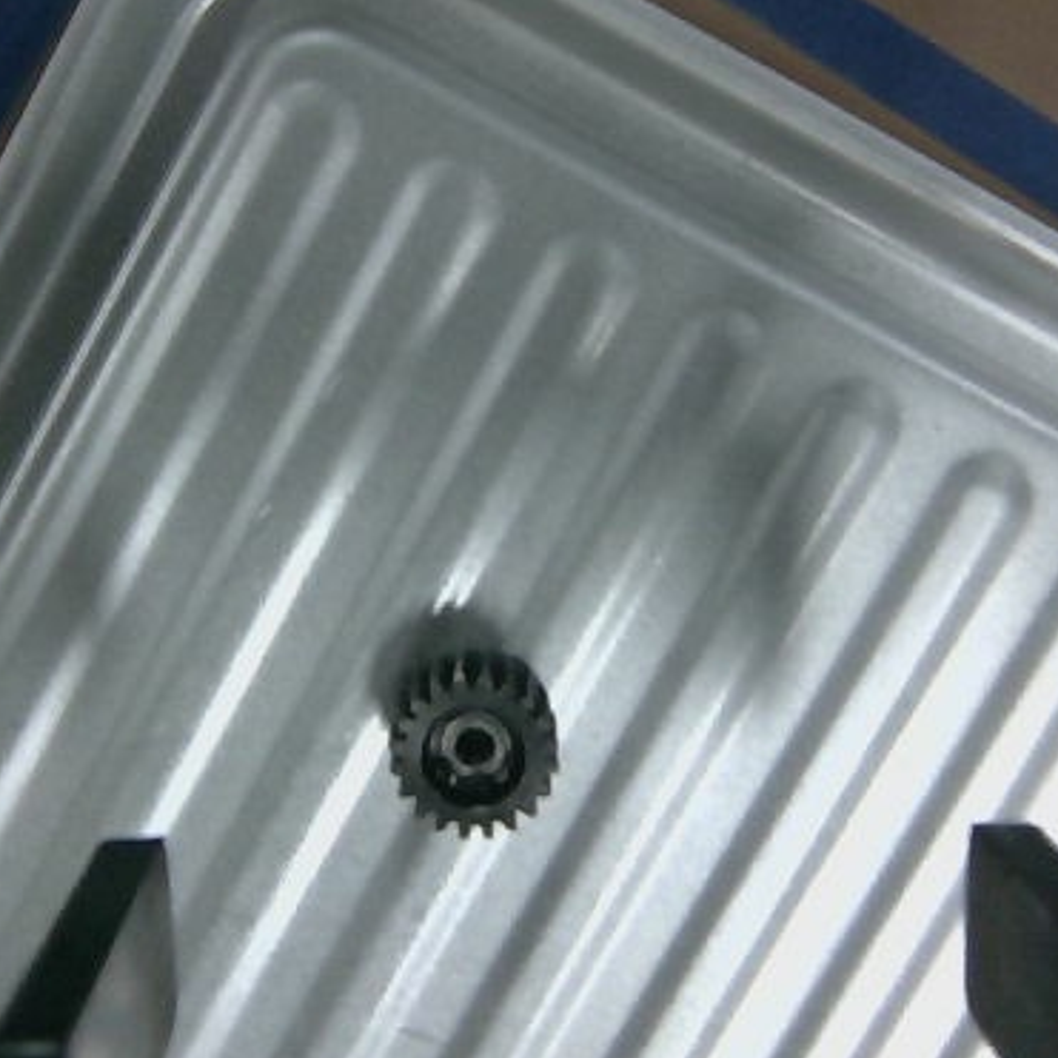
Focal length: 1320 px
Operator: Tell me the width of the black gear at (471, 725) in the real world. [millimetres]
Robot: 21
Operator: What's the range from the camera to the black gear at (471, 725) in millimetres?
Robot: 167
